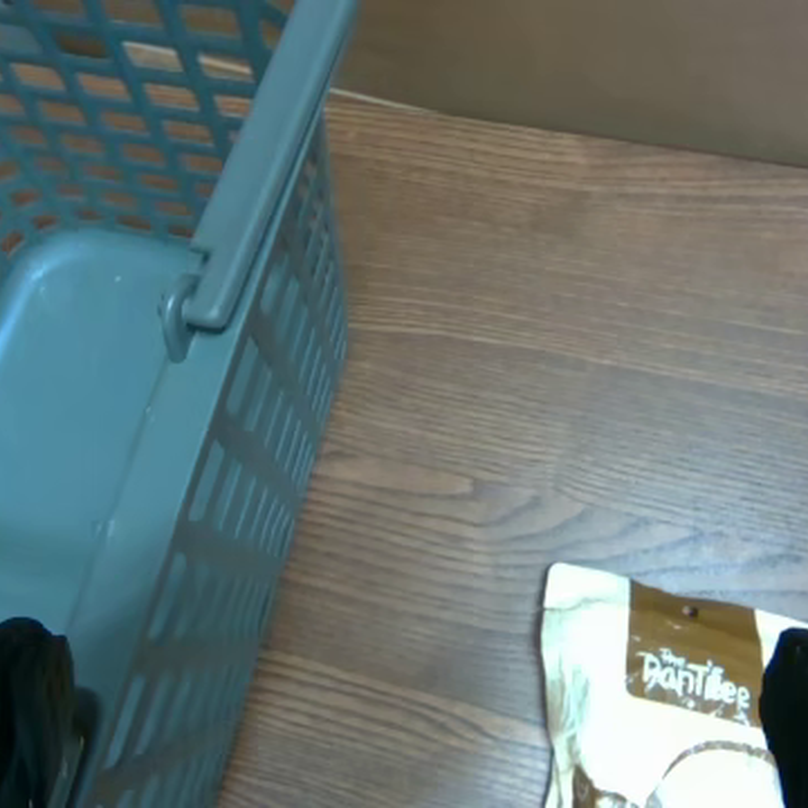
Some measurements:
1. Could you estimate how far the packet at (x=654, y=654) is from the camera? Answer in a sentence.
The camera is separated from the packet at (x=654, y=654) by 14.5 inches.
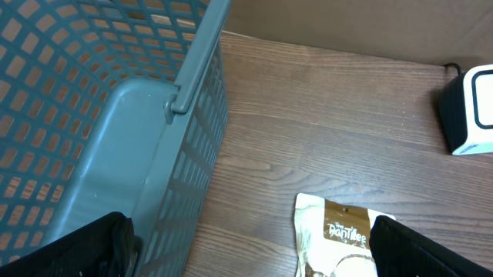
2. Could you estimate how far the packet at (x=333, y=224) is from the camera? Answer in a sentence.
The camera is separated from the packet at (x=333, y=224) by 14.5 inches.
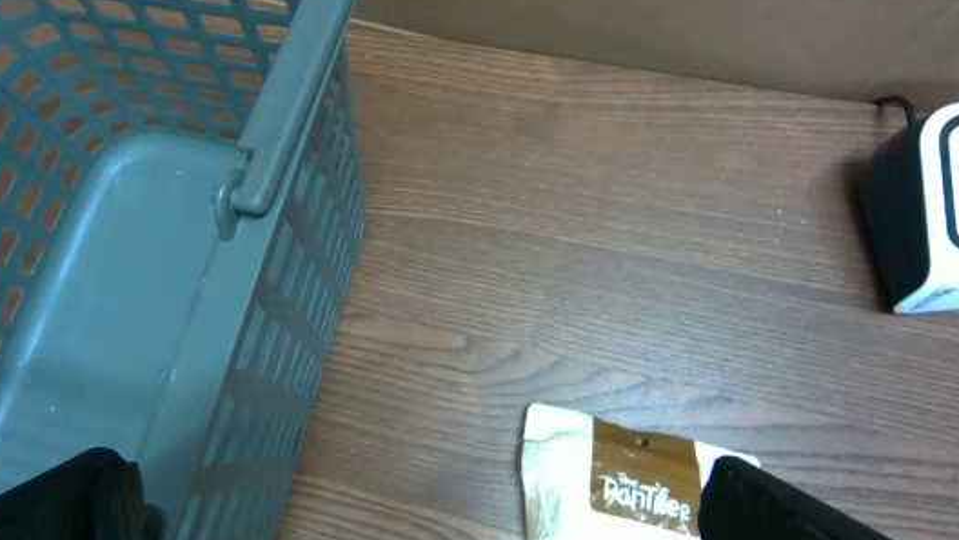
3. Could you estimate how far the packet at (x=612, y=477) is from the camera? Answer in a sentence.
The camera is separated from the packet at (x=612, y=477) by 14.5 inches.
